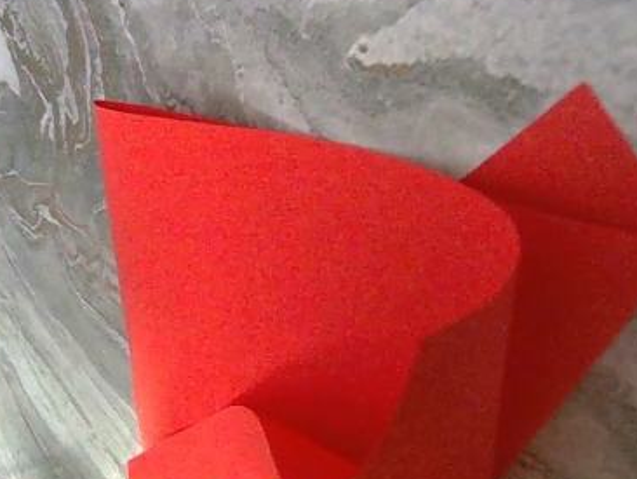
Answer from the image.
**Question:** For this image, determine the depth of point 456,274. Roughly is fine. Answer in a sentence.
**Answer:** It's roughly 3 in from the lens.

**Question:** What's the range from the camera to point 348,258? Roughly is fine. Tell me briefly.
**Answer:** 3 in or so.

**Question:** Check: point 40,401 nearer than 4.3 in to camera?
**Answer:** nope

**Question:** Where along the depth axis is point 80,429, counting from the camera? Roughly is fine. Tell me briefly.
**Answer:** Close to 7 in.

